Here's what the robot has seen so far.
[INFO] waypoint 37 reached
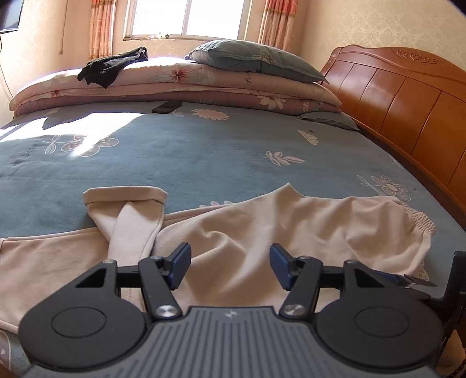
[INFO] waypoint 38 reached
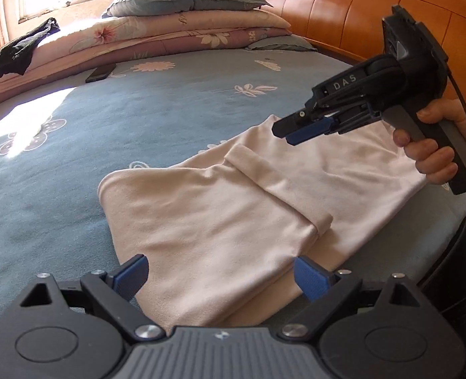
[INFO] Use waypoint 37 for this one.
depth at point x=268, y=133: 0.72 meters.
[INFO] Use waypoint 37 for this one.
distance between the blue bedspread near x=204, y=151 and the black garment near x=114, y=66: 0.66 meters.
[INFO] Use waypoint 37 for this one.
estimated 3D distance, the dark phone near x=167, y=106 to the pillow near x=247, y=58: 0.42 meters.
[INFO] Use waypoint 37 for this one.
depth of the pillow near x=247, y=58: 0.83 meters.
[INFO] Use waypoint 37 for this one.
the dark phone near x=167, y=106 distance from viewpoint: 0.82 meters.
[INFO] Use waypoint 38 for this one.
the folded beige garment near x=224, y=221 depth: 0.25 meters.
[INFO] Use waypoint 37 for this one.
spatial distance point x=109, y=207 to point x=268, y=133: 0.58 meters.
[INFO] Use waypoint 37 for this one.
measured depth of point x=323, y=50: 1.63 meters.
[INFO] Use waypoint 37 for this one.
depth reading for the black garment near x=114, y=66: 0.72 meters.
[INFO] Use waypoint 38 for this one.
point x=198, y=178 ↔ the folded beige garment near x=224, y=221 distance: 0.07 meters.
